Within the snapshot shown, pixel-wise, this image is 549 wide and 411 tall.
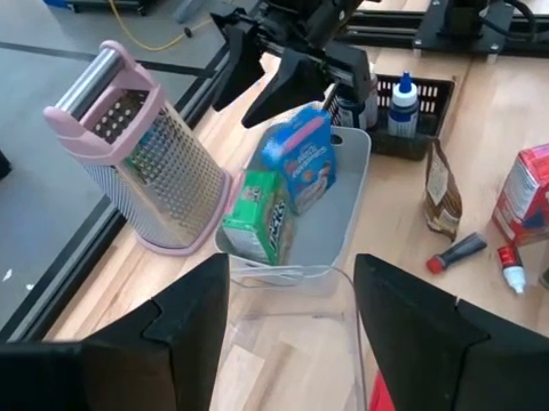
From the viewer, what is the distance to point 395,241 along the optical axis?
447 millimetres

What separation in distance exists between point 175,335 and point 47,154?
2.401 m

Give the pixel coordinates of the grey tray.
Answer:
[343,217]

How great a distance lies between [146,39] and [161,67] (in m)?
0.394

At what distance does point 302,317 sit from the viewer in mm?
421

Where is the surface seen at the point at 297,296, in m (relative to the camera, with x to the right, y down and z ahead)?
(0.027, 0.107, 0.436)

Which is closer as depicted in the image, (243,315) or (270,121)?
(243,315)

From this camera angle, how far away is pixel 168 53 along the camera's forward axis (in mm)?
2363

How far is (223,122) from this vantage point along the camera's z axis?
2.073 ft

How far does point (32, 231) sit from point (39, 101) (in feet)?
3.614

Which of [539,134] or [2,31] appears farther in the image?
[2,31]

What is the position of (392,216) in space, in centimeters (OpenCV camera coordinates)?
(14.6, 1.4, 46.5)

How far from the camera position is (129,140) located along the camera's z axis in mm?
372

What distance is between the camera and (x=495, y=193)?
0.451 metres

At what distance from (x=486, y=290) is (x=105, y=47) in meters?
0.471

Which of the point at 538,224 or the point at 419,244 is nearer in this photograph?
the point at 538,224

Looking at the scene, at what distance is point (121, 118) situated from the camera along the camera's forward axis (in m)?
0.432

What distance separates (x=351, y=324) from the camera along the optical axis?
0.405 meters

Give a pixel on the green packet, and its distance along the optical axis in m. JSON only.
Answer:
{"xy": [260, 217], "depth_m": 0.366}
